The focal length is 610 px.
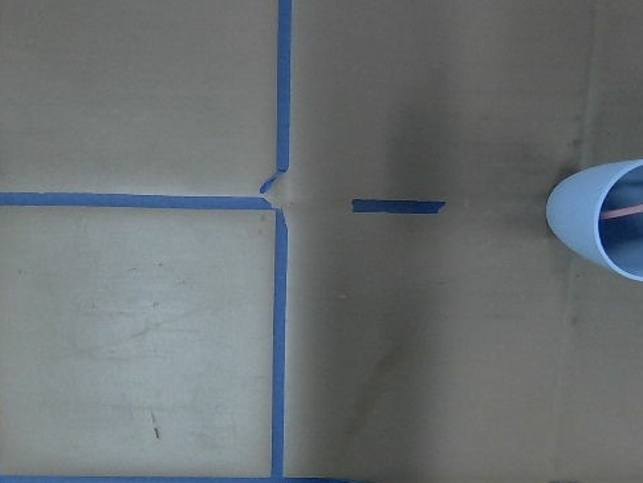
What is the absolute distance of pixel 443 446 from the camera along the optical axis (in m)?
0.523

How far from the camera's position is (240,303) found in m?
0.499

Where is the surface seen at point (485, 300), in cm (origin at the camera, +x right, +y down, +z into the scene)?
(13.6, 4.9, 50.7)

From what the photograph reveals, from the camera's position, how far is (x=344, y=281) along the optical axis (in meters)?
0.500

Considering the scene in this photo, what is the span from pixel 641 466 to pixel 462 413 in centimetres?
17.0

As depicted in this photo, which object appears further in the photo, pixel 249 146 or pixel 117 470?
pixel 117 470

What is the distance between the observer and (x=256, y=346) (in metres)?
0.504

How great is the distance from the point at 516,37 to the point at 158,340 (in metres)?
0.370

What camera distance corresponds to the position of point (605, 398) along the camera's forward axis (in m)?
0.523

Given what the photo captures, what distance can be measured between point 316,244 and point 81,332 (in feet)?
0.671

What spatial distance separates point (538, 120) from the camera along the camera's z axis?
48.8 centimetres

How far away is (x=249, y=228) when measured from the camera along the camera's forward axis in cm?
49.1

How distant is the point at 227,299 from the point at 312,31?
0.719 feet

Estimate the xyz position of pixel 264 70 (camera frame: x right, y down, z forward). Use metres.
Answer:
(-0.044, -0.130, 0.474)

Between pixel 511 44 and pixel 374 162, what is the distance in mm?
137

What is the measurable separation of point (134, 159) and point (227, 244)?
9.7 cm

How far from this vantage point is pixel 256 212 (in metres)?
0.489

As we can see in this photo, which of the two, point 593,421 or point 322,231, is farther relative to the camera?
point 593,421

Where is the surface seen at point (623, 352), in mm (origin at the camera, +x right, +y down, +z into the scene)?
(256, 94, 518)

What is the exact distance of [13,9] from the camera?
461mm
